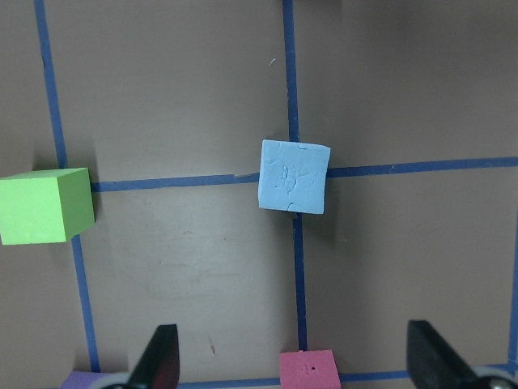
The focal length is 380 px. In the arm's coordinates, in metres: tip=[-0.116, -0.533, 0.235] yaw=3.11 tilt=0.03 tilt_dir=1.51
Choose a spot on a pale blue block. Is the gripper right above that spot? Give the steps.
Pale blue block: pixel (294, 168)
Spot straight below the gripper: (274, 216)
Error right in the image ≈ 0.016 m
Error up in the image ≈ 0.056 m
Image right, in the arm's axes = (cos(yaw), sin(yaw)) = (cos(3.11), sin(3.11)) = (-1.000, 0.032)
Image up, in the arm's axes = (-sin(yaw), cos(yaw)) = (-0.032, -1.000)
Move = error right · image right + error up · image up = 0.016 · (-1.000, 0.032) + 0.056 · (-0.032, -1.000) = (-0.018, -0.055) m
Target = tip + move = (-0.116, -0.533) + (-0.018, -0.055) = (-0.134, -0.588) m
Distance to move = √((-0.018)² + (-0.055)²) = 0.058 m
Lined up (within 0.02 m)? 0.058 ≥ 0.02, so no
